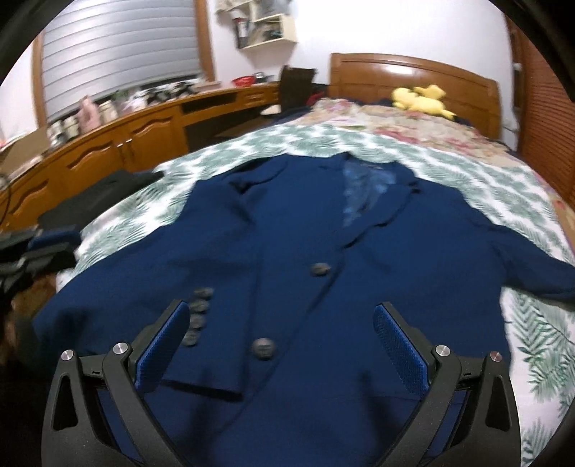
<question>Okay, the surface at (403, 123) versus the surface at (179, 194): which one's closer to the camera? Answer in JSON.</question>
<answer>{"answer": "surface at (179, 194)"}</answer>
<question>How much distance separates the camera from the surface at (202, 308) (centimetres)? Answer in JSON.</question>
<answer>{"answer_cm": 18.1}</answer>
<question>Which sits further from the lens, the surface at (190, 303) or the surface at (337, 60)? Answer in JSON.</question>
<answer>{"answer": "surface at (337, 60)"}</answer>
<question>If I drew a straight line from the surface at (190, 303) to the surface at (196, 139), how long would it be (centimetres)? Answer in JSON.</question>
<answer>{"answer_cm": 139.3}</answer>
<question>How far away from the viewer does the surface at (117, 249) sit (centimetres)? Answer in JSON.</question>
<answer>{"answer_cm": 27.3}</answer>
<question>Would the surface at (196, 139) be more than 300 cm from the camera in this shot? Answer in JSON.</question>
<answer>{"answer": false}</answer>
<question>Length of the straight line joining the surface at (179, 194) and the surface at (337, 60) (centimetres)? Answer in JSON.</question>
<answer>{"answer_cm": 183.3}</answer>
